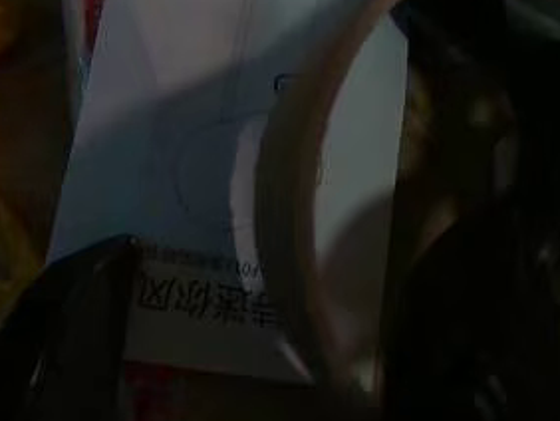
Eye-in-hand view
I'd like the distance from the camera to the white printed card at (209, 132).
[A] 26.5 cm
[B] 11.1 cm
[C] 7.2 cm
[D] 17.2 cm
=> [B]
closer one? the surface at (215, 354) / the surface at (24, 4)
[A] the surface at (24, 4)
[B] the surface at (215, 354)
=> [B]
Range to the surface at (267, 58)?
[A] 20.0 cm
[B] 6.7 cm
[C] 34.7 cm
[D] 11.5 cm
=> [D]
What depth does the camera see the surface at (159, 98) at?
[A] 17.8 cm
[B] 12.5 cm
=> [B]
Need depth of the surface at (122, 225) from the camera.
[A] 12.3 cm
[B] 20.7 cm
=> [A]
